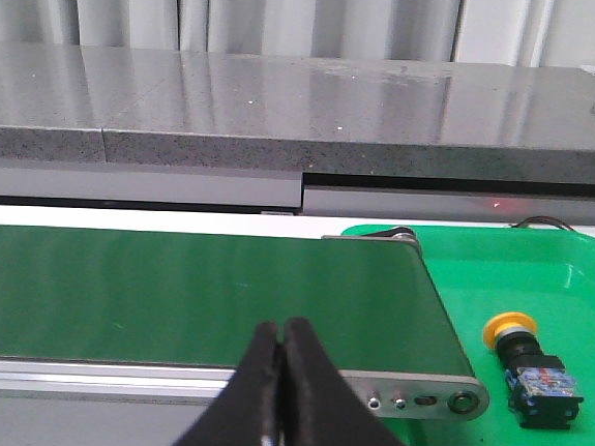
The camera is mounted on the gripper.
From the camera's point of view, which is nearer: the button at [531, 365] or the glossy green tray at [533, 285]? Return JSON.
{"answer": "button"}
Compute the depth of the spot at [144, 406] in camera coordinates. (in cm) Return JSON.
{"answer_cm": 28.2}
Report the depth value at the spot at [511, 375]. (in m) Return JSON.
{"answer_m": 0.348}
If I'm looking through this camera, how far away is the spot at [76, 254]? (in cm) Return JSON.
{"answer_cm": 36.3}
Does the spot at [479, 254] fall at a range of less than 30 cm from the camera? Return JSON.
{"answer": false}
